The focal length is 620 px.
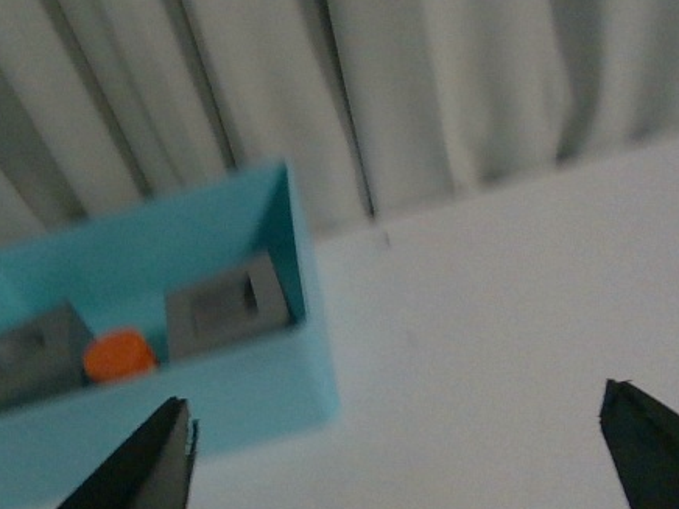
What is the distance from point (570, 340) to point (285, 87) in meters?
0.311

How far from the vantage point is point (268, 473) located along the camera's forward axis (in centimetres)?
43.3

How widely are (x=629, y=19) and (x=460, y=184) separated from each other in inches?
8.08

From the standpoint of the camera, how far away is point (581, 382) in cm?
43.0

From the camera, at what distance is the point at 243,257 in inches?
24.47

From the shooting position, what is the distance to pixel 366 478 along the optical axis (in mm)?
411

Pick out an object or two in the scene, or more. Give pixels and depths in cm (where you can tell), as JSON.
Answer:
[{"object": "orange cylinder", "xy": [116, 354], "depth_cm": 44.5}, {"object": "blue box", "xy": [116, 428]}]

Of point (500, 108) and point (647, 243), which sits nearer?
point (647, 243)

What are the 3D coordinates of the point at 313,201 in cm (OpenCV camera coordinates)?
(-2.6, -5.2, 61.8)

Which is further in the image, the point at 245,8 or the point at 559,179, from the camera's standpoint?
the point at 559,179

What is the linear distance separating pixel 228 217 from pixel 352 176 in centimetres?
12.8

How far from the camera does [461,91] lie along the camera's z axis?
57.0cm

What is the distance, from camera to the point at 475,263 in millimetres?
548

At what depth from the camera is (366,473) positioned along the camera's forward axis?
41.4cm

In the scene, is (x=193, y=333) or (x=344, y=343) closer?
(x=193, y=333)

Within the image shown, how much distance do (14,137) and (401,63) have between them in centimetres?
35.2

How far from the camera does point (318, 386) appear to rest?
429 mm

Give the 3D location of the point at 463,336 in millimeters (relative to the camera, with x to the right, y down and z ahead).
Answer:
(96, 65, 487)
